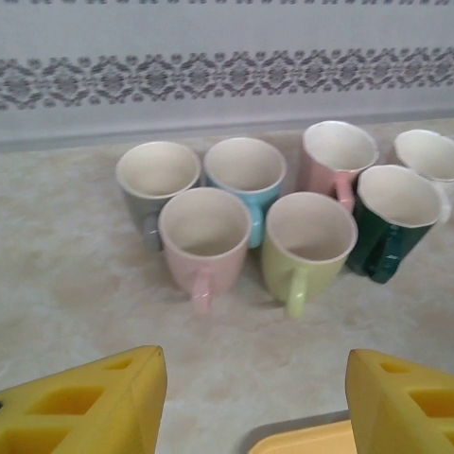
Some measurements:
(1) Wiping the photo from its right edge toward its left edge, which gets reached sooner, the dark green mug seen at (397, 203) or the pale pink mug seen at (204, 224)?
A) the dark green mug B) the pale pink mug
Solution: A
(2) Suppose the picture is mirrored left-to-right. Is the pale pink mug seen at (204, 224) then to the right or left of the dark green mug seen at (397, 203)?
A) right B) left
Solution: A
